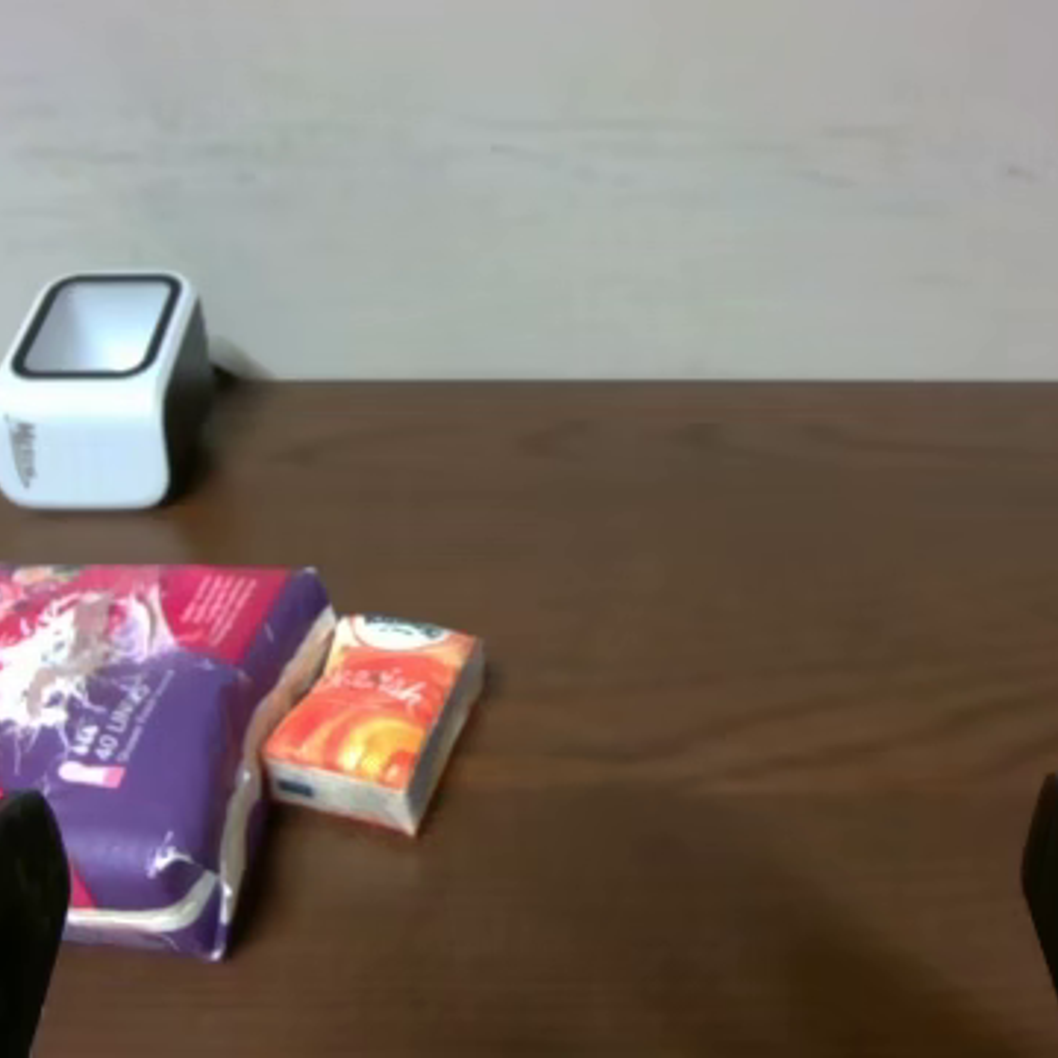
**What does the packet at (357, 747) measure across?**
Close to 4.8 cm.

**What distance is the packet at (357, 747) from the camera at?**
28.9 cm, roughly.

